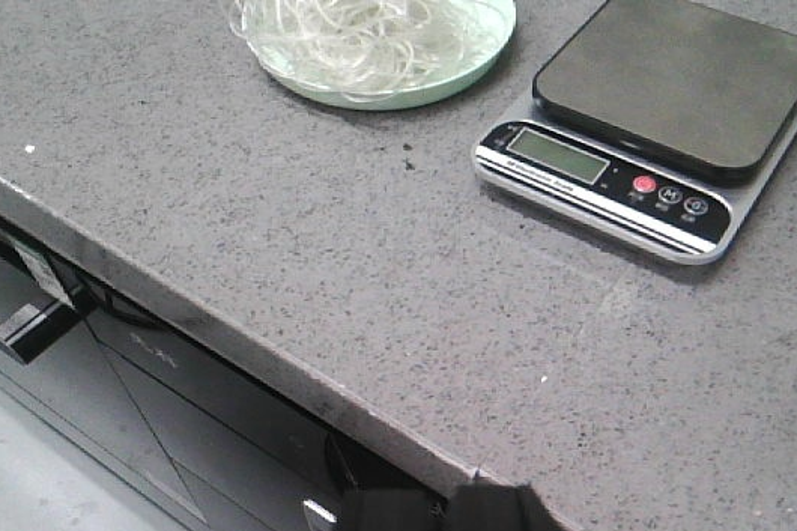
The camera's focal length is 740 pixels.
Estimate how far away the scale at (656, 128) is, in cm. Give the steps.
Real span ≈ 14.1 cm
Opposite edges: (545, 66), (774, 167)
Span in the image = √((774 - 545)² + (167 - 66)²) = 250 px
Depth = focal length × real span / span in the image = 740 × 14.1 / 250 = 41.7 cm
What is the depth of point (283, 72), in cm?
46.3
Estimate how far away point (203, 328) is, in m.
0.397
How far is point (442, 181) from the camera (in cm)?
43.5
